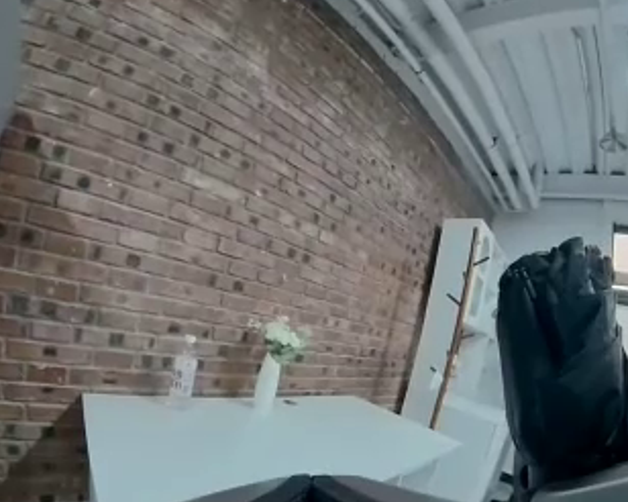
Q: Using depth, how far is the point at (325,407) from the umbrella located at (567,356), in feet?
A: Approximately 3.9 ft
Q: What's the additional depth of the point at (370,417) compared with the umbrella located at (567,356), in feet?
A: Approximately 3.3 ft
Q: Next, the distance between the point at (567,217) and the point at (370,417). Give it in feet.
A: Approximately 9.1 ft
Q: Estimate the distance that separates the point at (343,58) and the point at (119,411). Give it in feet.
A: Approximately 5.5 ft
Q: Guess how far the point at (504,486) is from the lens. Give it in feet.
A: Approximately 6.1 ft
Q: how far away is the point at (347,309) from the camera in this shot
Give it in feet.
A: Approximately 4.8 ft
